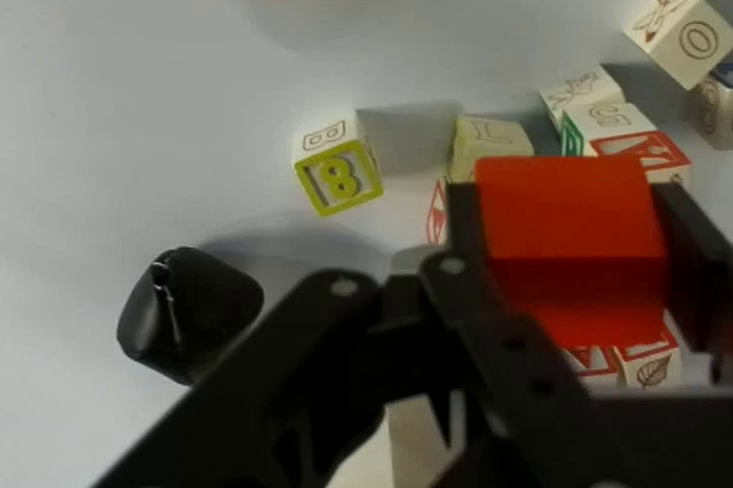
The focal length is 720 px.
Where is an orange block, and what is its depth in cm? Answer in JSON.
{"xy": [577, 253], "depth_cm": 14.7}
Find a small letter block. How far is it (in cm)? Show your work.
Pixel: (336, 164)
Endpoints: (319, 127), (353, 205)
Span in pixels = √((353 - 319)² + (205 - 127)²) = 85 px
True span ≈ 3.7 cm
Distance from the camera = focal length · true span / span in pixels = 720 · 3.7 / 85 = 31.3 cm
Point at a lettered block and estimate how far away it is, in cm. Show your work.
Pixel: (683, 33)
Endpoints: (650, 3), (715, 64)
Span in pixels = √((715 - 650)² + (64 - 3)²) = 89 px
True span ≈ 3.9 cm
Distance from the camera = focal length · true span / span in pixels = 720 · 3.9 / 89 = 31.6 cm
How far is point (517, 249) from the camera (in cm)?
14.8
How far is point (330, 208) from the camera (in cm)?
31.8
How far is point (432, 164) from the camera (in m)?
0.349
